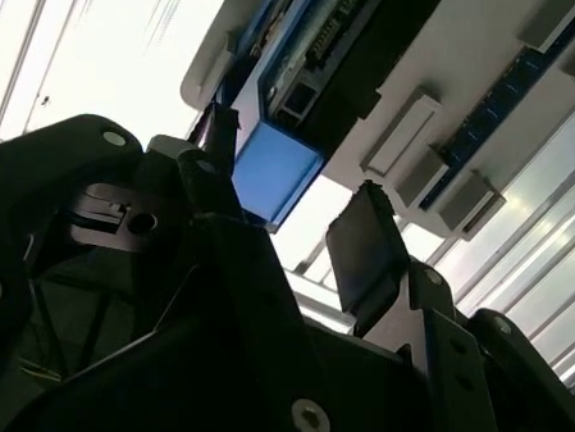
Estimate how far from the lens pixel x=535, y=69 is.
I'd estimate 27.2 cm.
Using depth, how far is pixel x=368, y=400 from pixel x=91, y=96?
About 26.2 cm apart.
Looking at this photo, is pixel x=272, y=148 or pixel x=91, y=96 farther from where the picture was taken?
Pixel x=91, y=96 is further.
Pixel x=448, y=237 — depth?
35.4 cm from the camera.
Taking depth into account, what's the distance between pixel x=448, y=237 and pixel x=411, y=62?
Looks like 12.8 cm.
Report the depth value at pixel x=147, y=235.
The depth is 10.4 cm.
